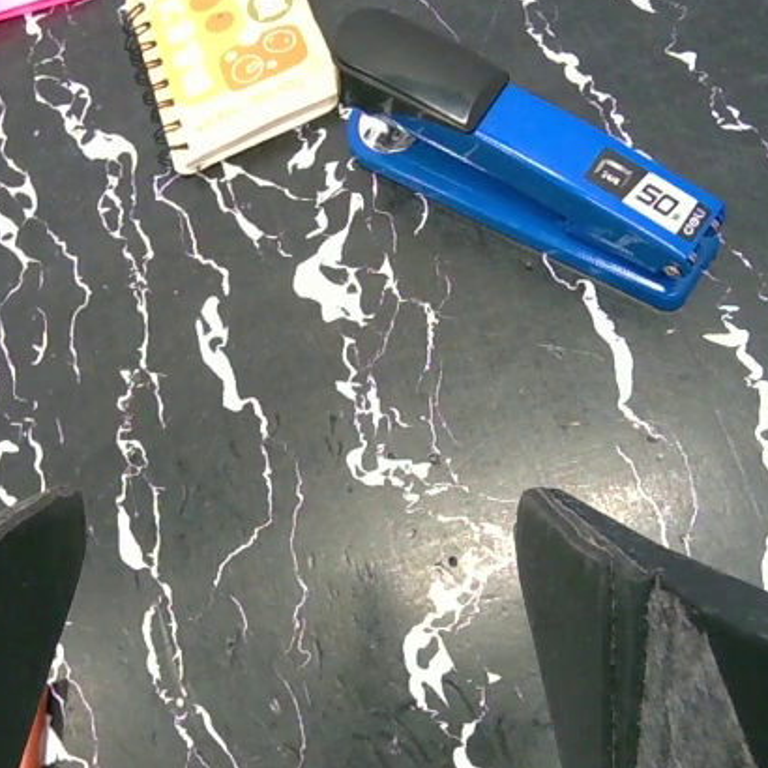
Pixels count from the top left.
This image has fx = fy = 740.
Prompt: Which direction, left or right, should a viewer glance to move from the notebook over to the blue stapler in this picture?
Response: right

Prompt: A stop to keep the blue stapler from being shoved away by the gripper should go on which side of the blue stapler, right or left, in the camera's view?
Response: right

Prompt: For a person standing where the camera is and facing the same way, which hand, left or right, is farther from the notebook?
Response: right

